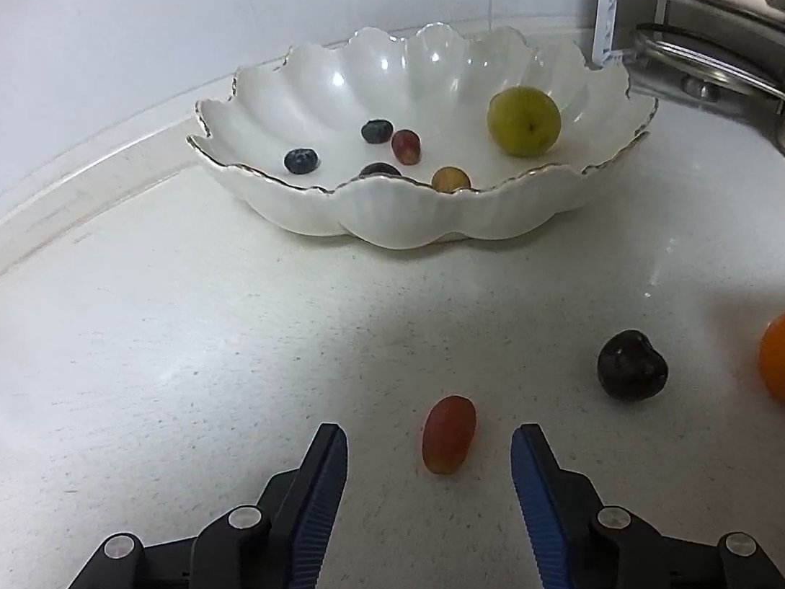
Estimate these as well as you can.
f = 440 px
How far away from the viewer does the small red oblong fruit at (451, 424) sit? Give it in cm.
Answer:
The camera is 15.3 centimetres from the small red oblong fruit at (451, 424).
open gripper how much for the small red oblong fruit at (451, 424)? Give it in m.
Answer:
About 0.018 metres.
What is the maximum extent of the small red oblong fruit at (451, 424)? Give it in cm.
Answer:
Maybe 2.9 centimetres.
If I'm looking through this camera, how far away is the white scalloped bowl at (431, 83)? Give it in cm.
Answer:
Its depth is about 33.8 centimetres.
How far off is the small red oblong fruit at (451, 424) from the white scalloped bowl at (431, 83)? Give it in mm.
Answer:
They're about 301 millimetres apart.
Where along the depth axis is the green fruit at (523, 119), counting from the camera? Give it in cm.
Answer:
25.2 centimetres or so.
